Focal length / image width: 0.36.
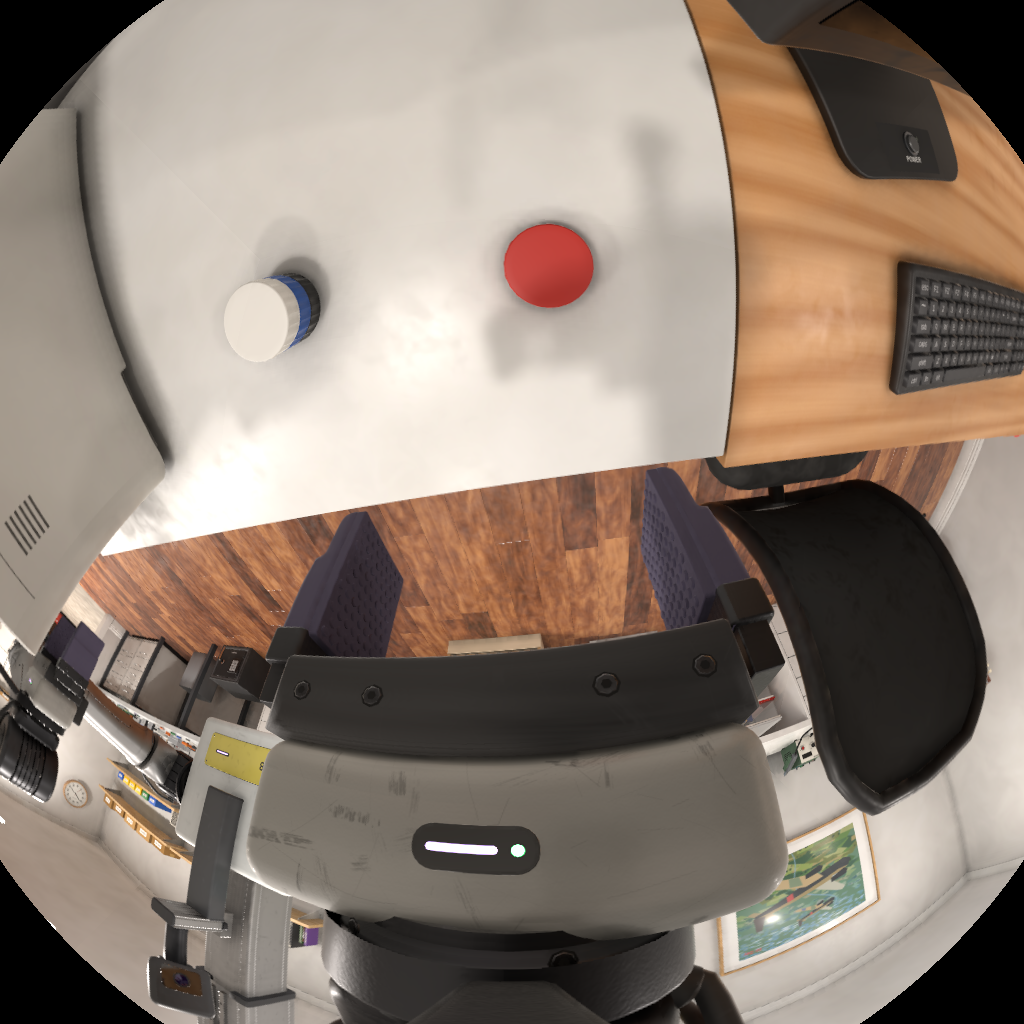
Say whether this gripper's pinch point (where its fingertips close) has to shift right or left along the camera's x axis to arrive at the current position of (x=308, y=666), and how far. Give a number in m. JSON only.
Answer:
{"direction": "left", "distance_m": 0.044}

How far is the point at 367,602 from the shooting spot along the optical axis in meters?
0.114

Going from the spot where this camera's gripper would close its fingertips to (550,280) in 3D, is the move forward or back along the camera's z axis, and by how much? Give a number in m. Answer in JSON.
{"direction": "forward", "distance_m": 0.060}

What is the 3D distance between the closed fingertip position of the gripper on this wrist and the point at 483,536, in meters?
1.225

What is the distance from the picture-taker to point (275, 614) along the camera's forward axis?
1748 millimetres

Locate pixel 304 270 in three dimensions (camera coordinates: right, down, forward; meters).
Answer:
(-0.141, -0.164, 0.189)

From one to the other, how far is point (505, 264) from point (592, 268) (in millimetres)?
52

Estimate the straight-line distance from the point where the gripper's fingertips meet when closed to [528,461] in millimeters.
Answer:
167

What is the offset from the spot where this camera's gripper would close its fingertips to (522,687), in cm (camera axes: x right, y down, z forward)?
(0.3, 2.3, -7.2)

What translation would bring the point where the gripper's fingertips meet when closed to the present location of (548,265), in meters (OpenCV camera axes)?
(0.022, -0.152, 0.054)

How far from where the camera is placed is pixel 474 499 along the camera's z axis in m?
1.243

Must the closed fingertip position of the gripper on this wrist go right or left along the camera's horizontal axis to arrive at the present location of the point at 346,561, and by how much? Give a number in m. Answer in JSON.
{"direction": "left", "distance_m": 0.050}

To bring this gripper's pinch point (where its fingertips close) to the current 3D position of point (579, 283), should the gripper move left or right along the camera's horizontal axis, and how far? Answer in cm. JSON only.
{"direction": "right", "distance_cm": 4.1}

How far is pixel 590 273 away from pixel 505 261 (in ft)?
0.167

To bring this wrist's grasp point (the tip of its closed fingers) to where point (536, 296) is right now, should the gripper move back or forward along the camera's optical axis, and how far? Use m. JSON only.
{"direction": "forward", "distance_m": 0.067}

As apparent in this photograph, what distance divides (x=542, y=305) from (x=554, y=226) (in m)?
0.051

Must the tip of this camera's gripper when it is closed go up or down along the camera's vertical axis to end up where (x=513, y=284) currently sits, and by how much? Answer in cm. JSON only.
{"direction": "up", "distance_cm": 14.2}

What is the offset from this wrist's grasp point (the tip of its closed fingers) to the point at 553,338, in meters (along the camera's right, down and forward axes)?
(0.028, -0.122, 0.098)

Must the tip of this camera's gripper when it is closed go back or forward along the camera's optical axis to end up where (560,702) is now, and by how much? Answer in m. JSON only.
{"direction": "back", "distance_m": 0.075}

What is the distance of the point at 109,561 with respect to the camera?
5.189 feet
